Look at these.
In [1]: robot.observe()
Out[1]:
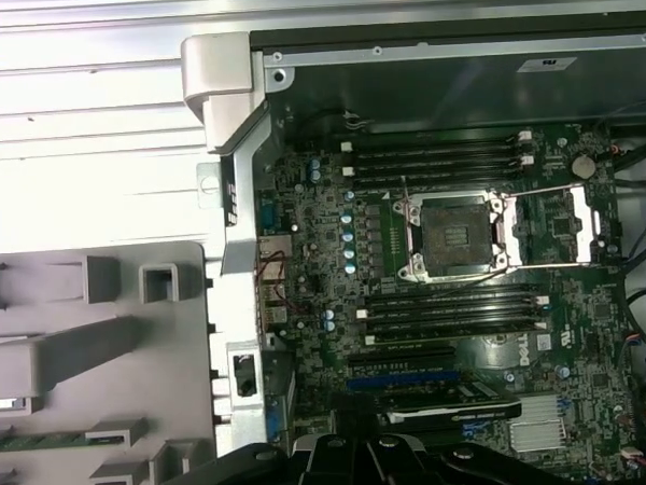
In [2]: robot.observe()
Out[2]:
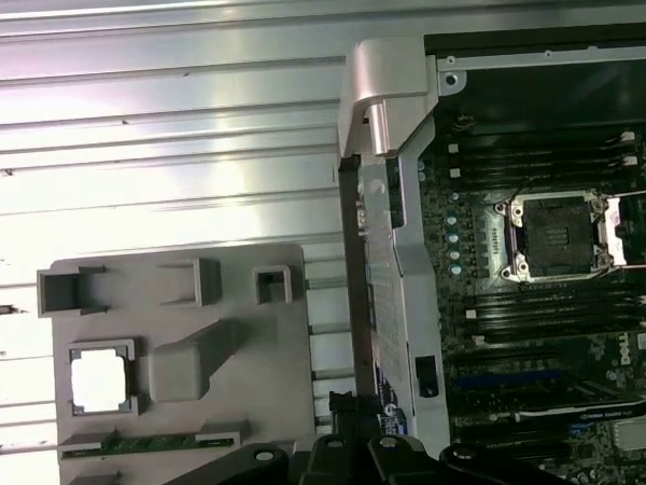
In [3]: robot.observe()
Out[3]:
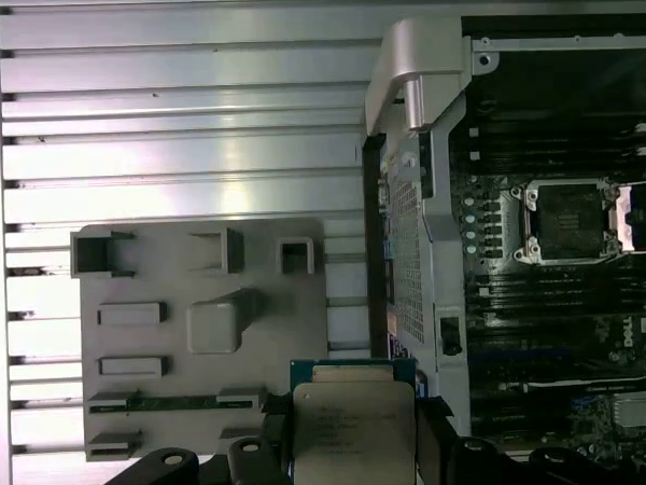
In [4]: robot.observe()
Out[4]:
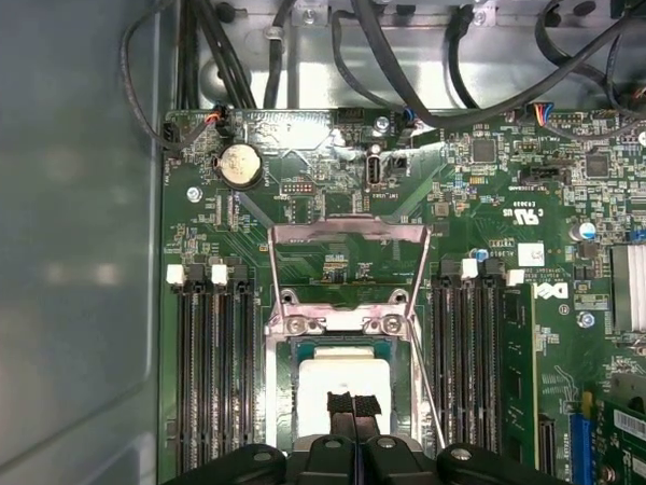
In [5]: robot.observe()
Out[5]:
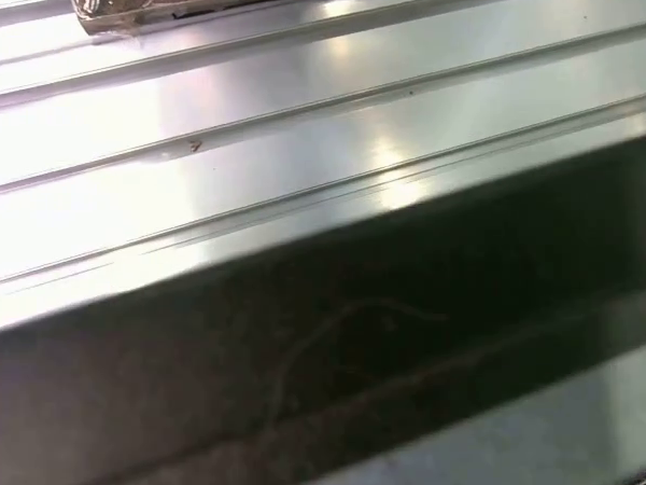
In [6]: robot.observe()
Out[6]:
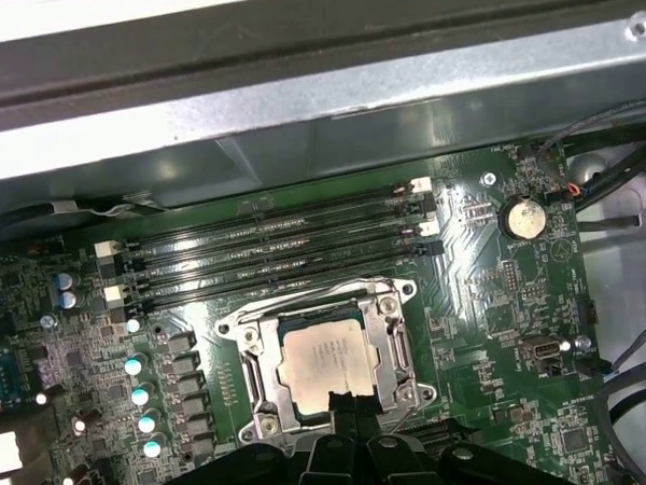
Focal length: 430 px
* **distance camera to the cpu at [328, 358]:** 210 mm
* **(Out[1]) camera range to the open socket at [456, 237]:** 357 mm
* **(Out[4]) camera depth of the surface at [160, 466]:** 206 mm
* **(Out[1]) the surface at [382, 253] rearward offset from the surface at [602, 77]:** 79 mm
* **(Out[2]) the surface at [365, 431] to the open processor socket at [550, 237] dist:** 294 mm
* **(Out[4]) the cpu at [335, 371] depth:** 201 mm
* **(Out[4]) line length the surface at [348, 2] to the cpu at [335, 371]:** 195 mm
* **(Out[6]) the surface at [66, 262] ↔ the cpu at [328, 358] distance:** 139 mm
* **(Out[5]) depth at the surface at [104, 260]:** 186 mm
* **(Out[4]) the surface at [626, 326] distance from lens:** 202 mm
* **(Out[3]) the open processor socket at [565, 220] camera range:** 371 mm
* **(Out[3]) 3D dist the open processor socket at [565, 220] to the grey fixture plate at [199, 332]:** 321 mm
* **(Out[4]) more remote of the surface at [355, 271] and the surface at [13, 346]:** the surface at [355, 271]
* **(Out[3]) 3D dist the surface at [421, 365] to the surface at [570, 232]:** 217 mm
